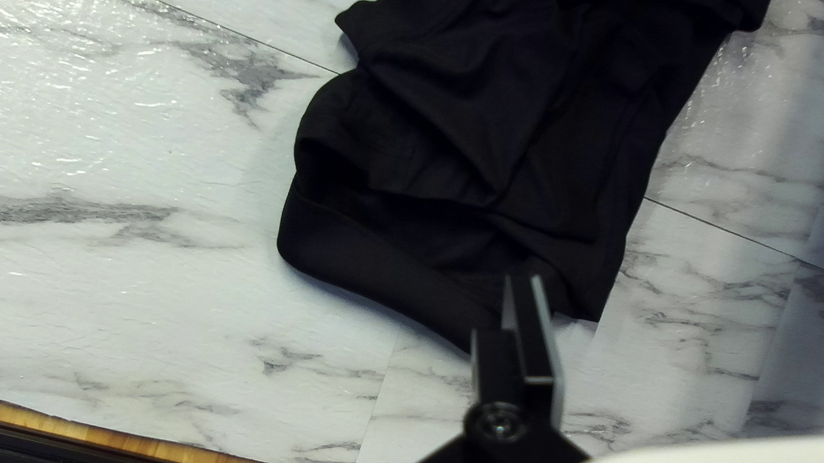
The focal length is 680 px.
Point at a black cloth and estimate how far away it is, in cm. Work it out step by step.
Location: (534, 44)
Opposite edges: (346, 11), (654, 158)
Apparent size = sqrt((654 - 346)^2 + (158 - 11)^2) = 341 px
Physical size: about 24.3 cm
Distance = focal length * physical size / apparent size = 680 * 24.3 / 341 = 48.5 cm
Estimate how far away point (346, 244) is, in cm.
44.7
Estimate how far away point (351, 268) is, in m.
0.45
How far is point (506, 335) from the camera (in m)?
0.12
